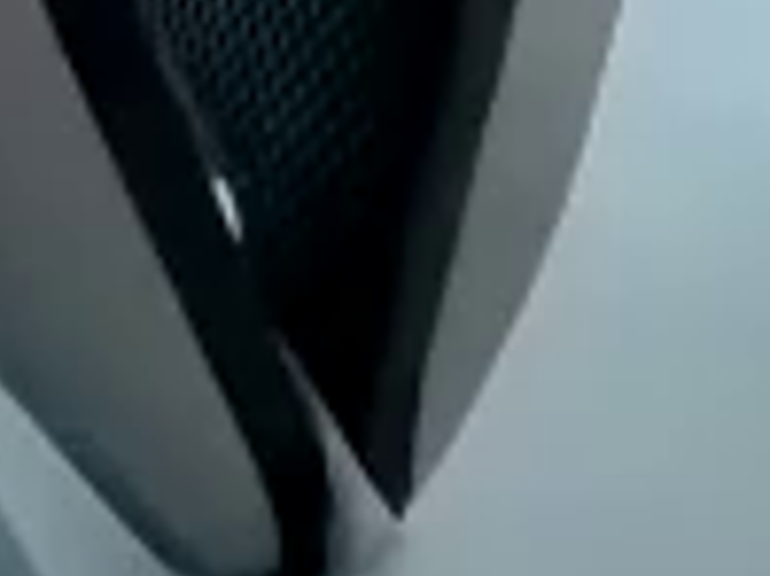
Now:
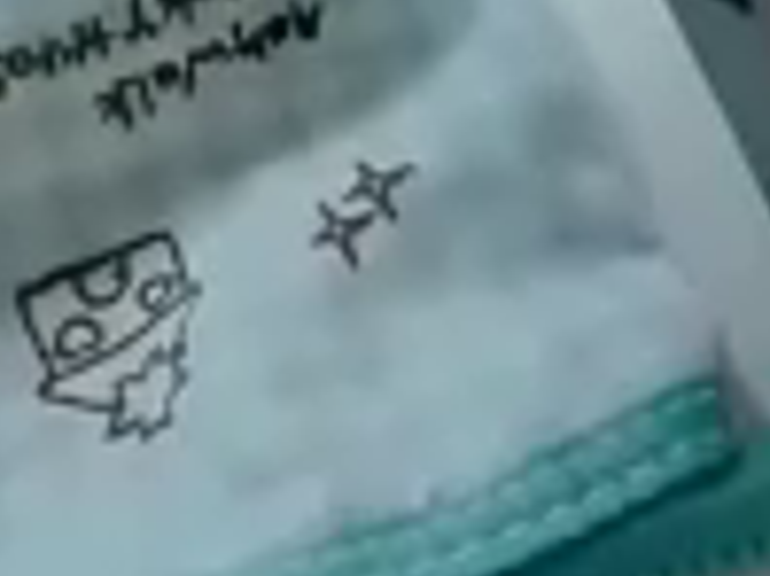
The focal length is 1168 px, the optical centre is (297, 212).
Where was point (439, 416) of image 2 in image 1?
out of view
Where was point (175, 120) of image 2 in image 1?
out of view
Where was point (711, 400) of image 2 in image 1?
out of view
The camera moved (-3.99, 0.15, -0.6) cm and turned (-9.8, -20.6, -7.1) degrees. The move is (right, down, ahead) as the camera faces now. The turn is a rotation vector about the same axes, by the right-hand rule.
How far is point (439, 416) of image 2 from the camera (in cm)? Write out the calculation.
In image 1: out of view, so can't triangulate
Depth by eye ≈ 12.9 cm
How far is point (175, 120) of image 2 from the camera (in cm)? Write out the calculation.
In image 1: out of view, so can't triangulate
Depth by eye ≈ 15.2 cm
